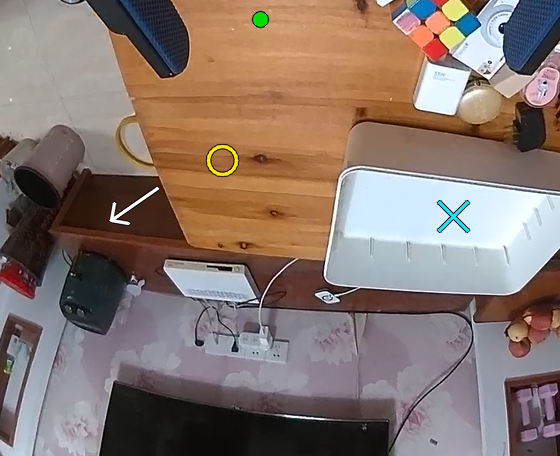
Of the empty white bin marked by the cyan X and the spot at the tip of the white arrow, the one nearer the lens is the empty white bin marked by the cyan X.
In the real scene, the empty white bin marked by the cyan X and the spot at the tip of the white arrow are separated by 128cm, point to point.
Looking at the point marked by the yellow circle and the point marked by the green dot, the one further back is the point marked by the yellow circle.
